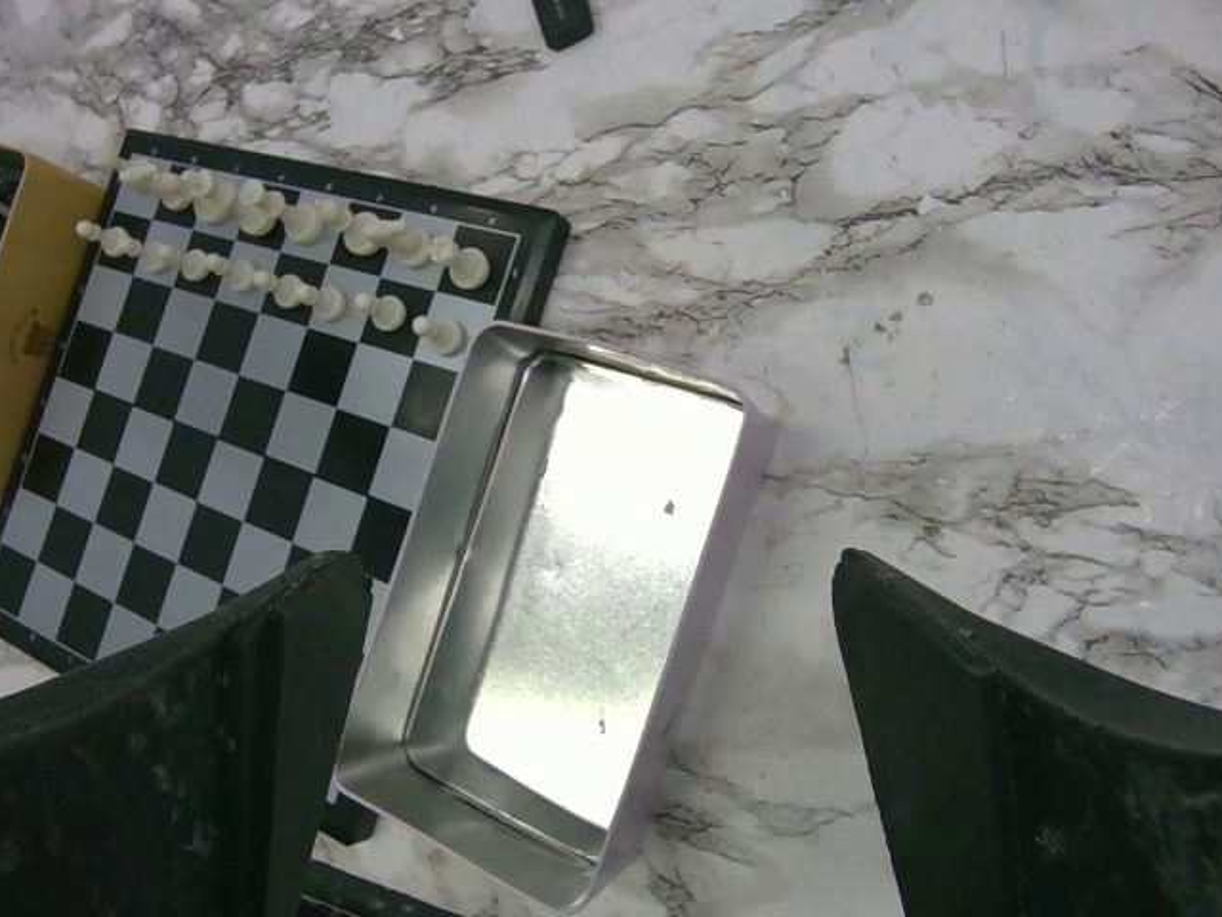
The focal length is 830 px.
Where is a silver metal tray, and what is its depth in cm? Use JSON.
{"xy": [600, 449], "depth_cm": 34.5}
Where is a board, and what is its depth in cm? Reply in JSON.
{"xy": [230, 447], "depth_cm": 39.5}
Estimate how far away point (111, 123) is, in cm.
48.3
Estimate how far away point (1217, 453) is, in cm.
27.0
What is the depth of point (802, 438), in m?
0.318
